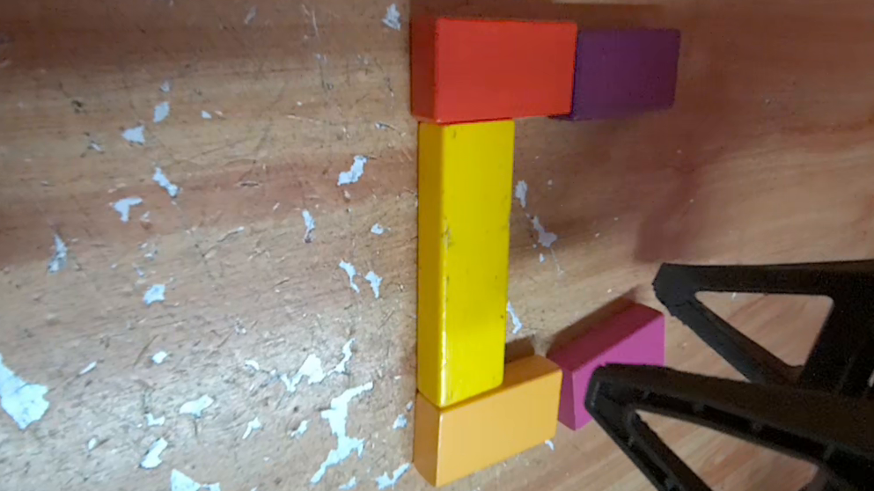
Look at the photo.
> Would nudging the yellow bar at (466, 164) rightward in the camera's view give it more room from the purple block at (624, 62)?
no
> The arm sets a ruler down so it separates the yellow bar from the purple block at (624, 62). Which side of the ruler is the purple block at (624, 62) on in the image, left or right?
right
